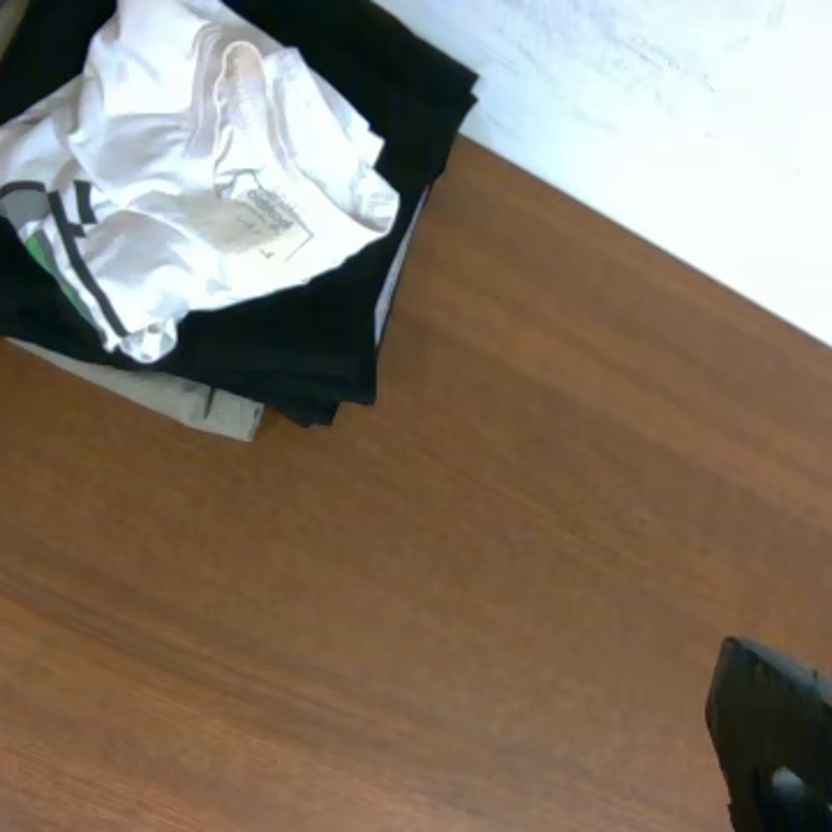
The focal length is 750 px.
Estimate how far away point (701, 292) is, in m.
0.57
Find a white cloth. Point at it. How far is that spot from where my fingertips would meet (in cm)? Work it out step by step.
Where the fingertips would meet: pixel (346, 684), depth: about 9.5 cm
White cloth: pixel (190, 192), depth: about 41.2 cm
Forward = object depth - fingertip depth = 41.2 - 9.5 = 31.7 cm
Right of the fingertips: about -8.9 cm
Down from the fingertips: about -15.8 cm
Distance = sqrt(forward^2 + right^2 + down^2) = sqrt(31.7^2 + (-8.9)^2 + (-15.8)^2) = 36.5 cm
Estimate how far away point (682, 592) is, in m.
0.51
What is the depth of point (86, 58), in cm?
41.8
